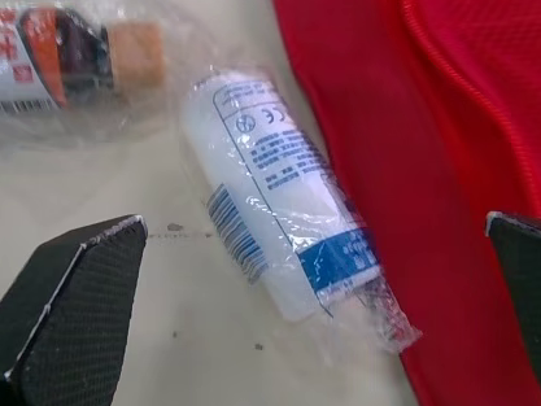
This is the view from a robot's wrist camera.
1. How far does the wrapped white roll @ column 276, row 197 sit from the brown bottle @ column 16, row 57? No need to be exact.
75 mm.
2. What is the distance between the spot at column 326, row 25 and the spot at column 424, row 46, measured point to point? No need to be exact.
32 mm.
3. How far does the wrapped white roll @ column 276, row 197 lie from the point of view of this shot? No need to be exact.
125 mm.
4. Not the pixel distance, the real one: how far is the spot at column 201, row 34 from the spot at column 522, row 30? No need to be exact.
108 mm.
